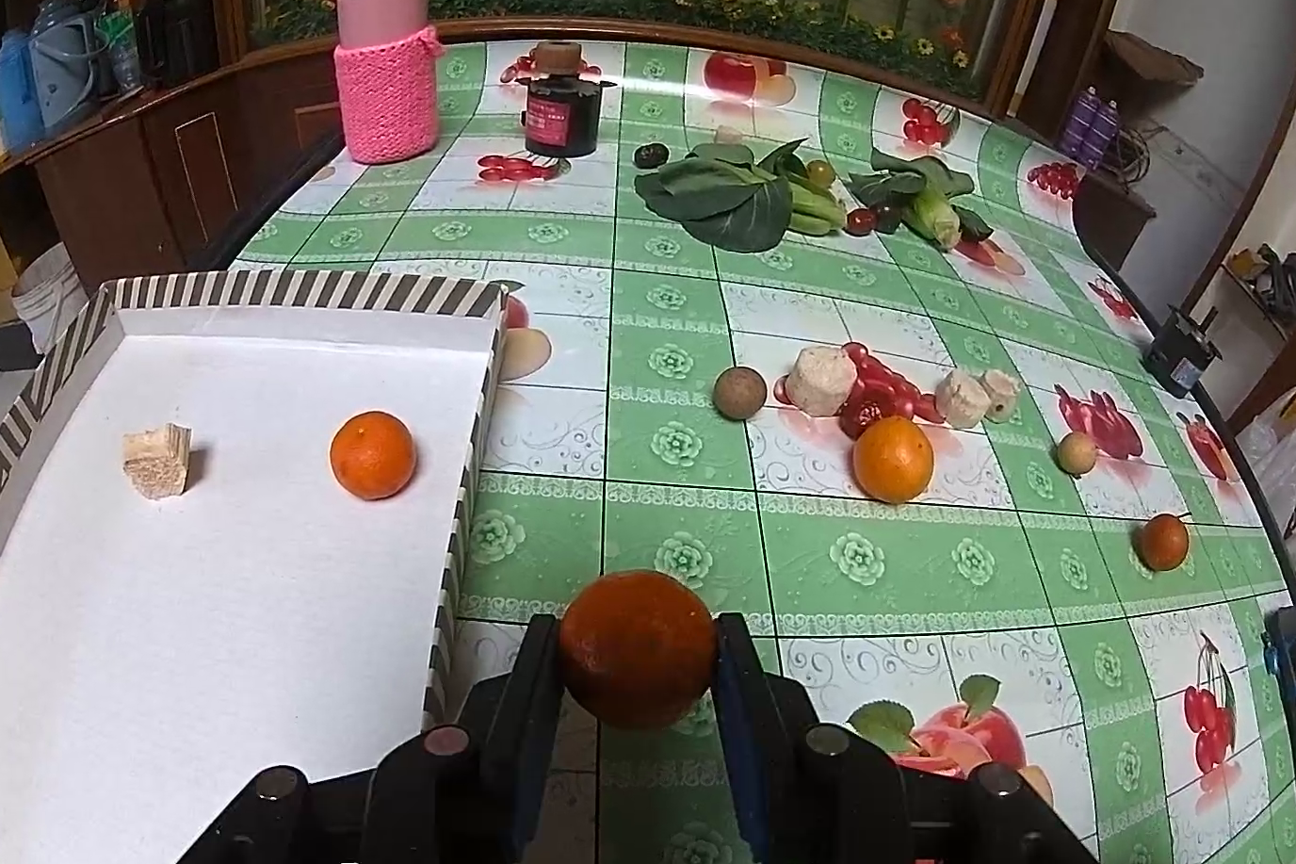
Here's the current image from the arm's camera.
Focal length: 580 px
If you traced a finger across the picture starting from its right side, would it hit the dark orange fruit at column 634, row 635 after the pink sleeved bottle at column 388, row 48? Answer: No.
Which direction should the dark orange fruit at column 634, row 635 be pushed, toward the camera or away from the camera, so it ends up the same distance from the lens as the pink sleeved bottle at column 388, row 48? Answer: Away from the camera.
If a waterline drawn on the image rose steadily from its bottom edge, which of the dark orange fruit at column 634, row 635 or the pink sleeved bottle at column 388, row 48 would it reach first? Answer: The dark orange fruit.
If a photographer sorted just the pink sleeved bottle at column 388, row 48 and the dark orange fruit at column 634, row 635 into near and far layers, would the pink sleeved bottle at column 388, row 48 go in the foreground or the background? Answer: The background.
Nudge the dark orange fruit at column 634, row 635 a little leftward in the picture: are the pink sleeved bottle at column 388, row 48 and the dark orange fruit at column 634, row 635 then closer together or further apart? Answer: Closer together.
